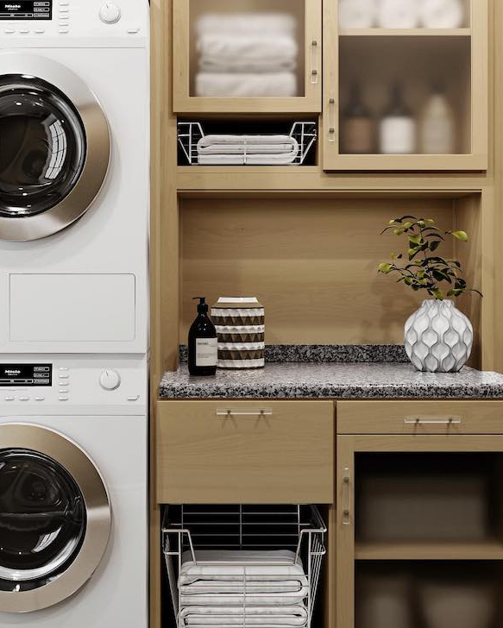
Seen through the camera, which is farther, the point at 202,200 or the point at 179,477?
the point at 202,200

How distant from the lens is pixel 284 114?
8.24 feet

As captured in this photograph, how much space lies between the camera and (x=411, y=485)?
7.66 feet

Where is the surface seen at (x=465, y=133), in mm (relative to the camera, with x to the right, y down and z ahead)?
(633, -536, 2551)

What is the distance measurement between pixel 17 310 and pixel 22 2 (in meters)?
0.80

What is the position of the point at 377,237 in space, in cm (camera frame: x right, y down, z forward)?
(42, -26, 287)

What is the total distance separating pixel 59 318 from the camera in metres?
2.18

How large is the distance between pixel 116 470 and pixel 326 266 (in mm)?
1055

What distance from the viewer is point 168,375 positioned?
2.43 m

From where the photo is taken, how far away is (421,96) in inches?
100

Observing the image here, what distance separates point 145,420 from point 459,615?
0.99 meters

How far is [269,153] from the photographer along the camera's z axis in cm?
255

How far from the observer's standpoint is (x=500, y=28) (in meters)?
2.50

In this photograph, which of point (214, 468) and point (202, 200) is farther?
point (202, 200)

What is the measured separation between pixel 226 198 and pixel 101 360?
0.84m

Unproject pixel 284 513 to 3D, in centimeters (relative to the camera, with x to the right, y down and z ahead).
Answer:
(10, 62, 268)

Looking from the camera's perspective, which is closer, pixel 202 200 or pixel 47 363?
pixel 47 363

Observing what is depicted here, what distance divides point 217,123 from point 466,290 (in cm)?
93

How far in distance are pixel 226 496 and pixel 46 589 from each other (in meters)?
0.51

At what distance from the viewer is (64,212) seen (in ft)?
7.01

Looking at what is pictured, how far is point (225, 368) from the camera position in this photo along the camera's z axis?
2569 millimetres
